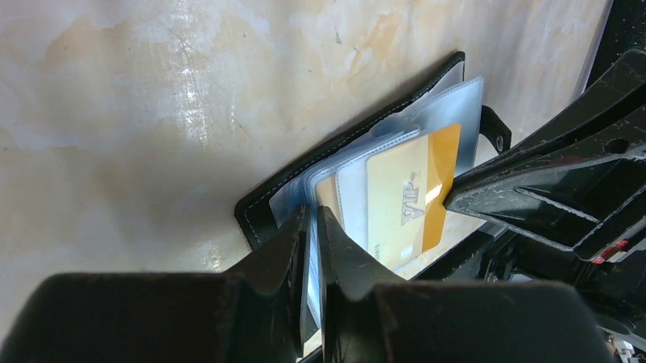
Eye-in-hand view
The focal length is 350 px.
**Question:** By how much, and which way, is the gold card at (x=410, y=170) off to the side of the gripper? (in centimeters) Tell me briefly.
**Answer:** 5 cm to the right or so.

